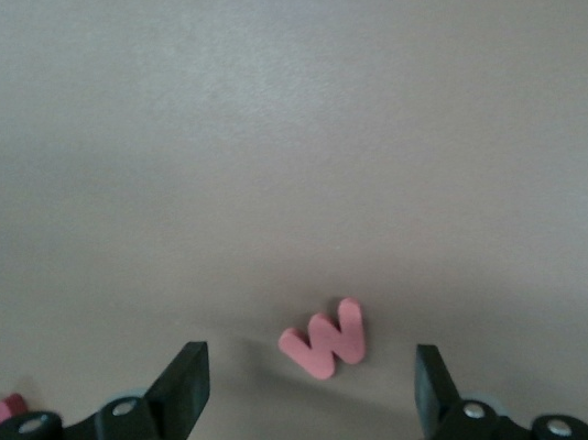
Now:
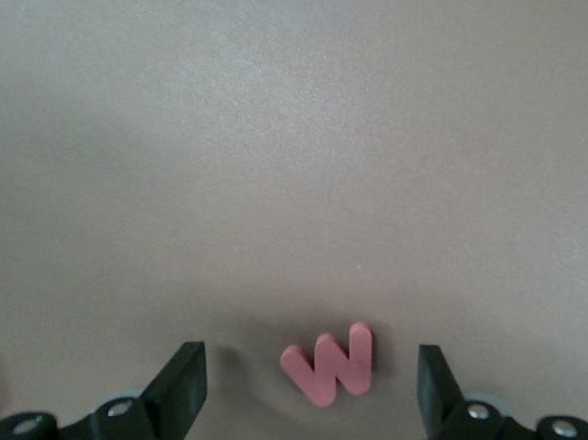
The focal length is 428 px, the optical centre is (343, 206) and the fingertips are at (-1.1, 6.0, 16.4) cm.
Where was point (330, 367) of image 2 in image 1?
[325, 343]
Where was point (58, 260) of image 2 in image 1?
[63, 285]
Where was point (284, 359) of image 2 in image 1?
[282, 341]
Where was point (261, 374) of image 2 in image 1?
[263, 356]
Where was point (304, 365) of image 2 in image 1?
[301, 345]
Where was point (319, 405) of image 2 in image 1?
[320, 378]
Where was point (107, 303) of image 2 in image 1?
[114, 316]
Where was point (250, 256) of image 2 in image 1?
[237, 253]
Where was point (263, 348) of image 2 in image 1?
[262, 333]
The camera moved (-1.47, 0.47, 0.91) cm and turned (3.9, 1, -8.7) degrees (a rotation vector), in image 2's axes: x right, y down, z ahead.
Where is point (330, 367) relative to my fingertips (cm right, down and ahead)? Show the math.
In image 1: (325, 343)
Lens distortion: small
With the camera's turn undone = (325, 343) rotated by (-3.9, -1, 8.7) degrees = (294, 371)
Disparity in x = 294 - 330 = -36 px
Pixels from centre = 294 - 343 = -49 px
Depth = (focal length × move right - pixels from centre × move ahead) / disparity = (428 × (-1.47) - (-49) × 0.91) / (-36) = (-629.16 - (-44.59)) / (-36) = -584.57 / (-36) = 16.2 cm
Right of the camera = (x - centre x) × depth / focal length = (330 - 343) × 16.2 / 428 = -0.5 cm
Down from the camera = (y - centre y) × depth / focal length = (367 - 206) × 16.2 / 428 = 6.1 cm
From the fingertips = (right, down, depth) - fingertips = (-0.5, 6.1, 16.2) - (-1.1, 6.0, 16.4) = (0.6, 0.1, -0.2) cm
Between the fingers? yes
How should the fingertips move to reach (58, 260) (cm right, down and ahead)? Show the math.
In image 1: (63, 285)
Lens distortion: small
With the camera's turn undone = (63, 285) rotated by (-3.9, -1, 8.7) degrees = (38, 271)
Disparity in x = 38 - 58 = -20 px
Pixels from centre = 38 - 343 = -305 px
Depth = (focal length × move right - pixels from centre × move ahead) / disparity = (428 × (-1.47) - (-305) × 0.91) / (-20) = (-629.16 - (-277.55)) / (-20) = -351.61 / (-20) = 17.6 cm
Right of the camera = (x - centre x) × depth / focal length = (58 - 343) × 17.6 / 428 = -11.7 cm
Down from the camera = (y - centre y) × depth / focal length = (260 - 206) × 17.6 / 428 = 2.2 cm
From the fingertips = (right, down, depth) - fingertips = (-11.7, 2.2, 17.6) - (-1.1, 6.0, 16.4) = (-10.6, -3.8, 1.2) cm
Between the fingers? no
